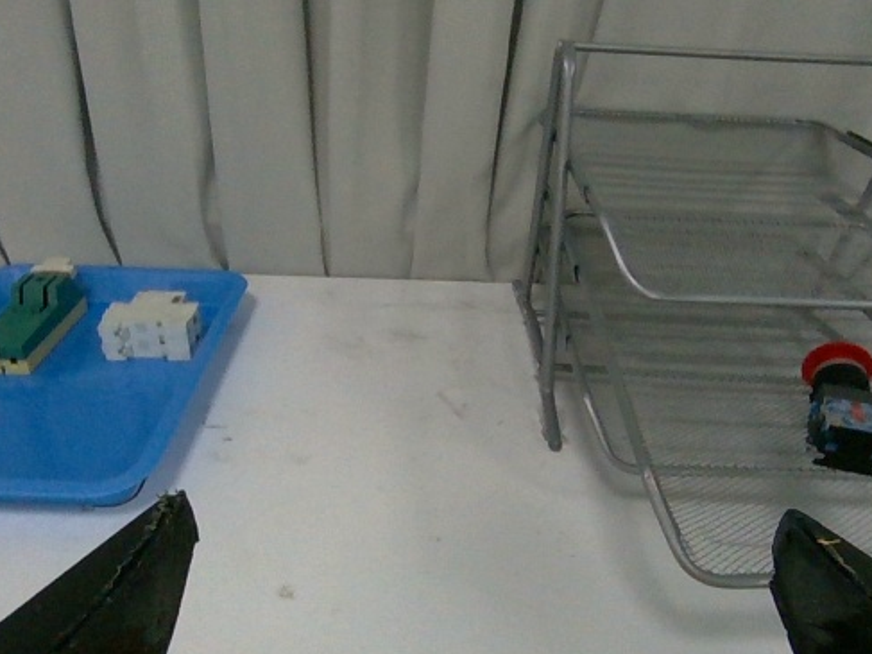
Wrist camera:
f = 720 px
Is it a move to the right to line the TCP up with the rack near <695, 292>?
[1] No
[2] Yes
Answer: 2
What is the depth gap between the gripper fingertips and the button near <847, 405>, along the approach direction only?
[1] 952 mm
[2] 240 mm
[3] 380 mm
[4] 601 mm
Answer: 2
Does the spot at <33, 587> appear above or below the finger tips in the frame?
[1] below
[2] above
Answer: 1
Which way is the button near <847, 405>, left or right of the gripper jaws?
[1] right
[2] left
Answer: 1
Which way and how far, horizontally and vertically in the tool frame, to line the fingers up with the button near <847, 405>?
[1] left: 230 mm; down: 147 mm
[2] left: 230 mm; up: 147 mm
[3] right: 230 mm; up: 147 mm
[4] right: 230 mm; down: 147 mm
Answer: 4
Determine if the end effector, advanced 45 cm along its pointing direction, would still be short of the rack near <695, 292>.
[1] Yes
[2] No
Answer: 2
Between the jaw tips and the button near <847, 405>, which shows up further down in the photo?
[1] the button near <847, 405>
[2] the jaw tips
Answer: 2
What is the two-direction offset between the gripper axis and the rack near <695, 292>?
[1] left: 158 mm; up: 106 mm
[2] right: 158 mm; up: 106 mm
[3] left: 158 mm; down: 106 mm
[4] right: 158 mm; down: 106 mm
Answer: 4
